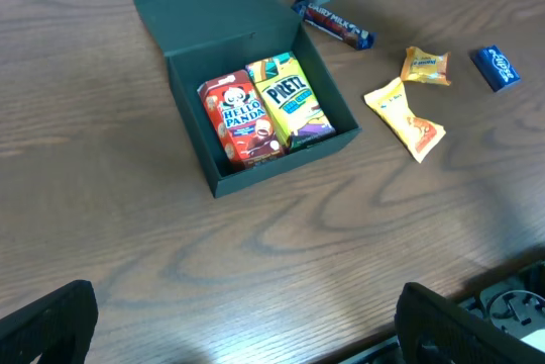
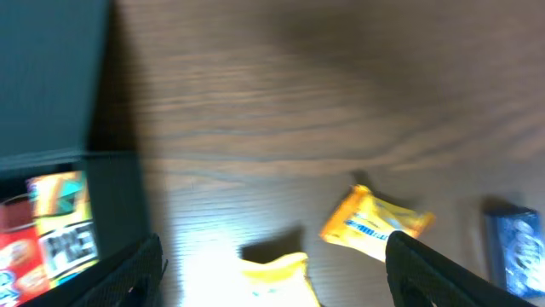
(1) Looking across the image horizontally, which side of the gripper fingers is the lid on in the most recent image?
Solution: Left
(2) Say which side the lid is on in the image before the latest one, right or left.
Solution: Left
